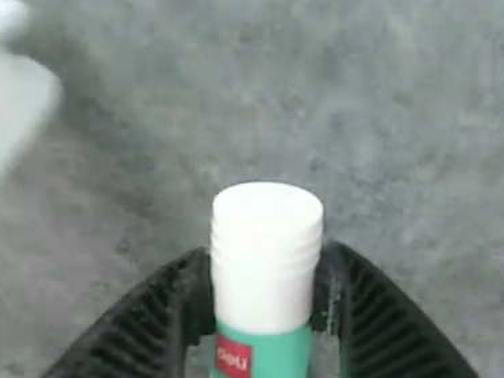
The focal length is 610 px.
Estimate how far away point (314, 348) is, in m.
0.15
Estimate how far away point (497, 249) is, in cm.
13.4
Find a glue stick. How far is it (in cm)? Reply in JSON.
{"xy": [265, 224], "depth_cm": 11.5}
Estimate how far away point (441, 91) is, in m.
0.12
